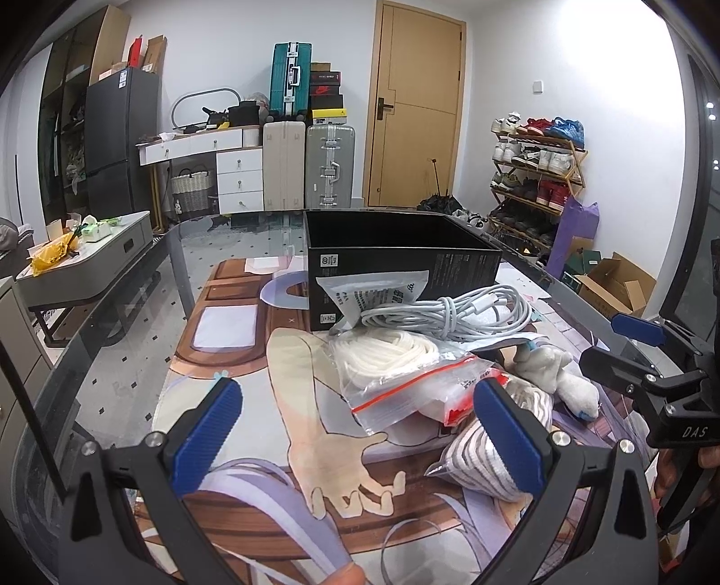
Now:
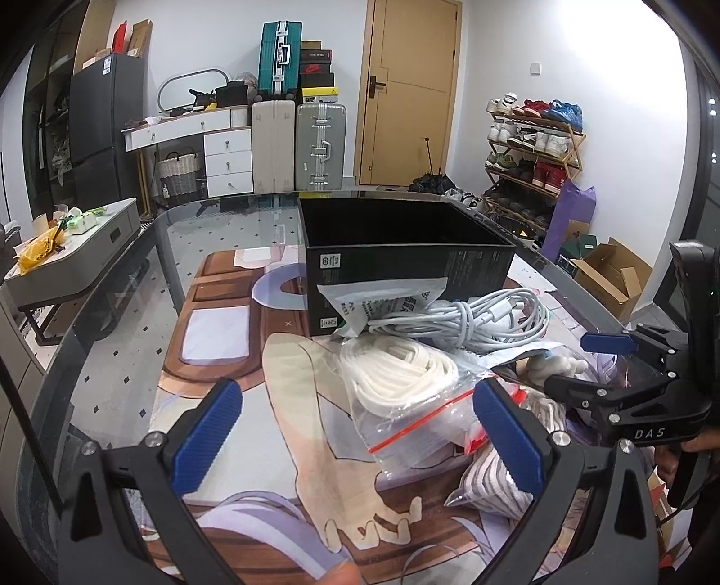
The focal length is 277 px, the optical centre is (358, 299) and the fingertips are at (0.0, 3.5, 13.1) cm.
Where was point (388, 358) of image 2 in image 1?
[376, 342]
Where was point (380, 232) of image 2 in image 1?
[376, 237]
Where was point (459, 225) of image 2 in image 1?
[452, 236]
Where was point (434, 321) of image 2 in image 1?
[419, 312]
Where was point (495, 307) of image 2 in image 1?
[477, 301]
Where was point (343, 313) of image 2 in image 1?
[338, 304]
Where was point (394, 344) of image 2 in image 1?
[384, 333]
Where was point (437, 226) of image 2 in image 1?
[429, 234]
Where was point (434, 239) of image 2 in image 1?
[424, 243]
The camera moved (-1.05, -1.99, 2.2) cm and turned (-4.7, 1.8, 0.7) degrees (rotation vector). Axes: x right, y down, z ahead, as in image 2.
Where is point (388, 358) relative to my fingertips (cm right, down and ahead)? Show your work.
Match in image 1: (376, 342)
Lens distortion: small
Without the rotation = (376, 342) rotated by (4.7, -1.8, -0.7) degrees = (368, 319)
Shift in y = 319 - 358 = -39 px
Pixels from centre = 319 - 299 = 20 px
Depth = (focal length * move down - pixels from centre * move ahead) / shift = (277 * (-1.99) - 20 * 2.2) / (-39) = (-551.23 - 44) / (-39) = -595.23 / (-39) = 15.3 cm
Right of the camera = (x - centre x) * depth / focal length = (388 - 358) * 15.3 / 277 = 1.7 cm
Down from the camera = (y - centre y) * depth / focal length = (358 - 299) * 15.3 / 277 = 3.3 cm
Offset = (right, down, depth) - fingertips = (1.7, 3.3, 15.3) - (0.0, 3.5, 13.1) = (1.7, -0.2, 2.2) cm
Between the fingers? no
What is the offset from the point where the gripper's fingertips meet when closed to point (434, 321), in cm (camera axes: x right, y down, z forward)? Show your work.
Match in image 1: (419, 312)
Lens distortion: small
Without the rotation = (419, 312) rotated by (4.7, -1.8, -0.7) degrees = (410, 289)
Shift in y = 289 - 321 = -32 px
Pixels from centre = 289 - 299 = -10 px
Depth = (focal length * move down - pixels from centre * move ahead) / shift = (277 * (-1.99) - (-10) * 2.2) / (-32) = (-551.23 - (-22)) / (-32) = -529.23 / (-32) = 16.5 cm
Right of the camera = (x - centre x) * depth / focal length = (434 - 358) * 16.5 / 277 = 4.5 cm
Down from the camera = (y - centre y) * depth / focal length = (321 - 299) * 16.5 / 277 = 1.3 cm
Offset = (right, down, depth) - fingertips = (4.5, 1.3, 16.5) - (0.0, 3.5, 13.1) = (4.5, -2.2, 3.4) cm
Between the fingers? no
